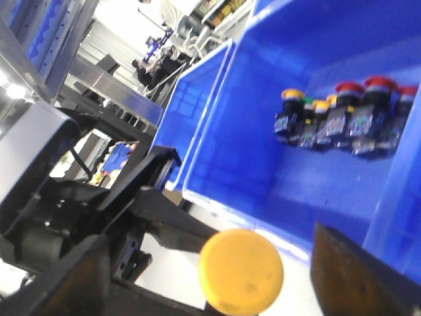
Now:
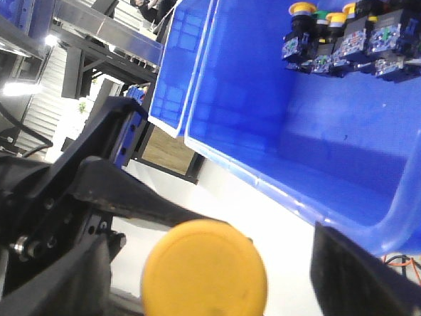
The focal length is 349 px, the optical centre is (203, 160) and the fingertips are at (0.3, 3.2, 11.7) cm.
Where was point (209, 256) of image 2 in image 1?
[245, 250]
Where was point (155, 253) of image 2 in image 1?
[207, 245]
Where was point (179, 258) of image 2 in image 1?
[225, 249]
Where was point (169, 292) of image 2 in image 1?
[218, 270]
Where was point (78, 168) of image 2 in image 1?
[137, 192]
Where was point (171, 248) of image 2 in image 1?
[220, 243]
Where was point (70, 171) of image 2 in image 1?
[126, 196]
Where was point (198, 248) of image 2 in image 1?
[237, 243]
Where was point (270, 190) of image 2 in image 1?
[266, 234]
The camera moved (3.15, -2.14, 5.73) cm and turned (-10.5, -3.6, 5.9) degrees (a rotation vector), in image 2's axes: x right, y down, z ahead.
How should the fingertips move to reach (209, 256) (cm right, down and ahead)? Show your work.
Match in image 1: (245, 250)
Lens distortion: small
Corrected for the turn = (245, 250) rotated by (10.5, 3.6, -5.9) degrees = (272, 179)
Disparity in y = 179 - 256 = -77 px
Pixels from centre = 179 - 160 = 19 px
Depth = (focal length · move down - pixels from centre · move ahead) / disparity = (349 · (-2.14) - 19 · 5.73) / (-77) = (-746.86 - 108.87) / (-77) = -855.73 / (-77) = 11.1 cm
Right of the camera = (x - centre x) · depth / focal length = (209 - 203) · 11.1 / 349 = 0.2 cm
Down from the camera = (y - centre y) · depth / focal length = (256 - 160) · 11.1 / 349 = 3.1 cm
Offset = (right, down, depth) - fingertips = (0.2, 3.1, 11.1) - (0.3, 3.2, 11.7) = (-0.1, -0.1, -0.6) cm
Is that point where the fingertips would close? yes
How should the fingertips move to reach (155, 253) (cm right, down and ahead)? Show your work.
Match in image 1: (207, 245)
Lens distortion: small
Corrected for the turn = (207, 245) rotated by (10.5, 3.6, -5.9) degrees = (234, 178)
Disparity in x = 234 - 155 = 79 px
Pixels from centre = 234 - 203 = 31 px
Depth = (focal length · move right - pixels from centre · move ahead) / disparity = (349 · 3.15 - 31 · 5.73) / 79 = (1099.35 - 177.63) / 79 = 921.72 / 79 = 11.7 cm
Right of the camera = (x - centre x) · depth / focal length = (155 - 203) · 11.7 / 349 = -1.6 cm
Down from the camera = (y - centre y) · depth / focal length = (253 - 160) · 11.7 / 349 = 3.1 cm
Offset = (right, down, depth) - fingertips = (-1.6, 3.1, 11.7) - (0.3, 3.2, 11.7) = (-1.9, -0.1, 0.0) cm
Is that point where the fingertips would close? yes
